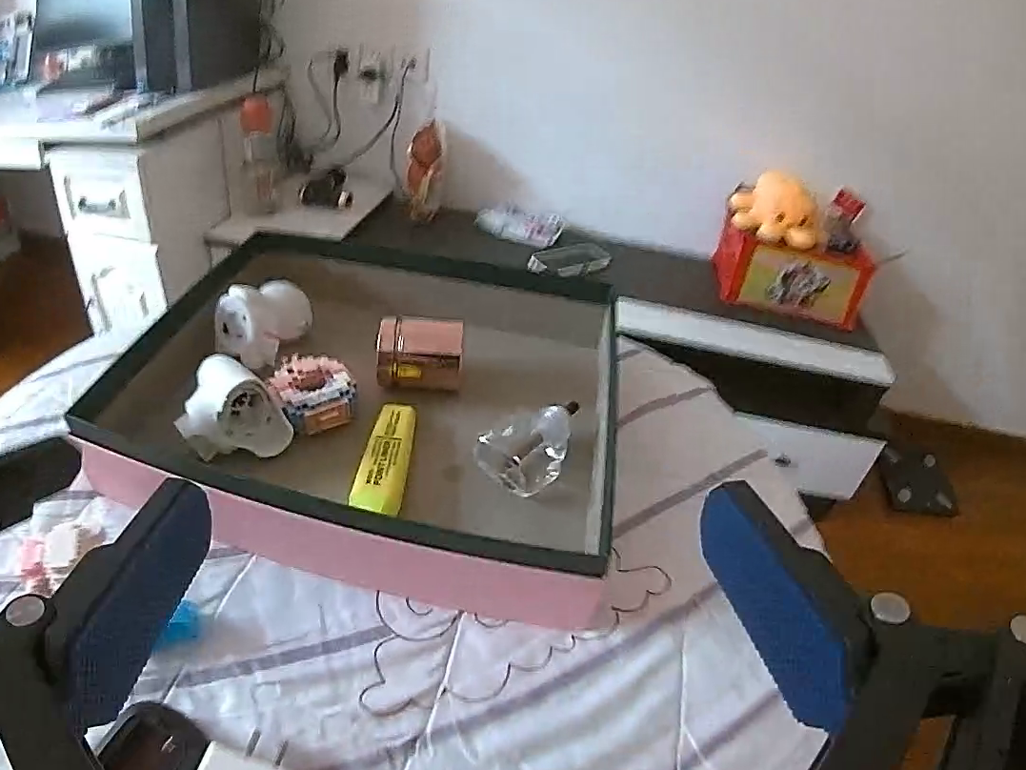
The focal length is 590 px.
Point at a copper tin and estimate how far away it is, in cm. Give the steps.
Pixel: (420, 354)
Endpoints: (377, 351), (462, 356)
Span in pixels = √((462 - 377)² + (356 - 351)²) = 85 px
Actual span ≈ 5.1 cm
Depth = focal length × actual span / span in pixels = 590 × 5.1 / 85 = 35.4 cm
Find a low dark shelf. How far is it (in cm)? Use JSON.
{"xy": [702, 287], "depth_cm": 116.1}
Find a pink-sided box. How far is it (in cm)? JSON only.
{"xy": [369, 551], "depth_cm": 24.1}
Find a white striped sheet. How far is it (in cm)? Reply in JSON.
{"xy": [559, 694], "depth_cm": 21.4}
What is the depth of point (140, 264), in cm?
107.4
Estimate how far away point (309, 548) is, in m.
0.251
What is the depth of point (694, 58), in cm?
108.0
